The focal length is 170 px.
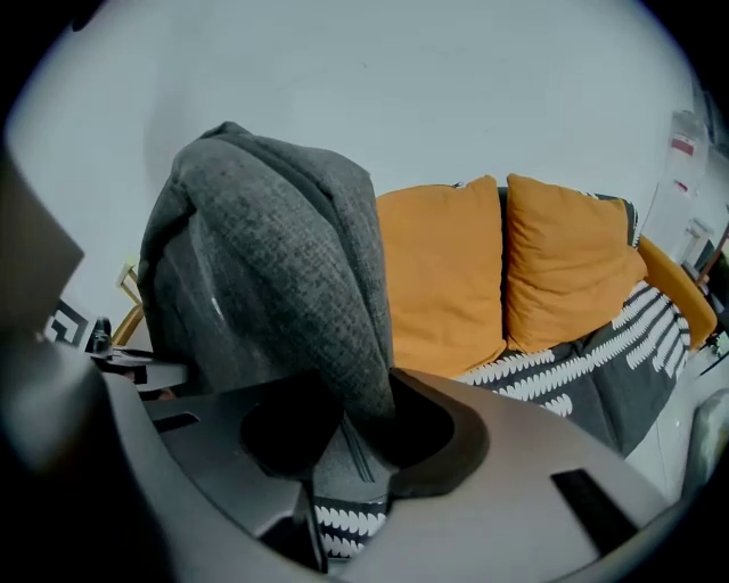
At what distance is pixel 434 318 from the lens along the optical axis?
26.1cm

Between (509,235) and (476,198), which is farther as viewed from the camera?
(509,235)

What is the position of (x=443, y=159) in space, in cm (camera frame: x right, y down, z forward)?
(16.0, -26.1, 28.7)

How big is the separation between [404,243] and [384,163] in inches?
7.45

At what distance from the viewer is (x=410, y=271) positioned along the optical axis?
0.25 meters

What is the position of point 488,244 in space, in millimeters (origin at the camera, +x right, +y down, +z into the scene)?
(212, -75, 257)

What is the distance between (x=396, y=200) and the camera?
0.25 meters

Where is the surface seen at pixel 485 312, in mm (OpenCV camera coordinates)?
(222, 46, 279)

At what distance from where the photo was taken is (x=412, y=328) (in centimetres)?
26.0

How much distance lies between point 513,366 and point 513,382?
0.118 ft

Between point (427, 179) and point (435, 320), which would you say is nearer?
point (435, 320)

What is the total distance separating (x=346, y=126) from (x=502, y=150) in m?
0.34

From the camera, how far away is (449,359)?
28.6 cm

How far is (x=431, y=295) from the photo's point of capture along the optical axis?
0.25m

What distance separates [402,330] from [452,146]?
371 mm

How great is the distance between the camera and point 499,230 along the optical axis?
25.7cm

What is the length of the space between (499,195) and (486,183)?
0.249ft

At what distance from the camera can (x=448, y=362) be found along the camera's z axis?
28.8 cm

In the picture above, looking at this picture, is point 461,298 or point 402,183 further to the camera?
point 402,183

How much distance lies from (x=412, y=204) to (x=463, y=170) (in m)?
0.19

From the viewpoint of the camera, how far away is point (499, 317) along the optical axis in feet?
0.98
